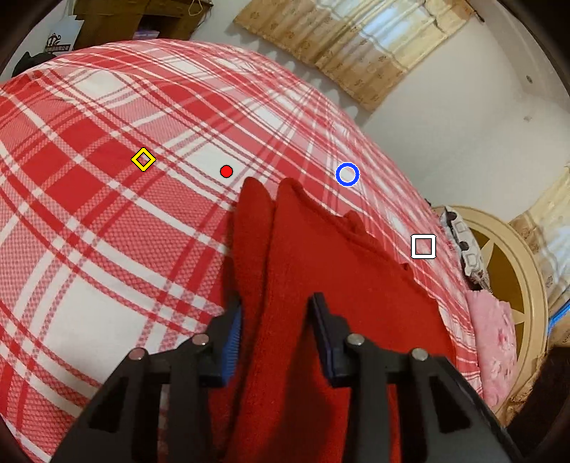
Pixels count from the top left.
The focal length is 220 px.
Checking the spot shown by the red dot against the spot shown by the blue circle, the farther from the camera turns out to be the spot shown by the blue circle.
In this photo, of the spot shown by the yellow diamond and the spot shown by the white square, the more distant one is the spot shown by the white square.
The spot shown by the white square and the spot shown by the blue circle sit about 29.6 centimeters from each other.
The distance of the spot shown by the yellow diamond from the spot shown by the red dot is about 7.2 centimeters.
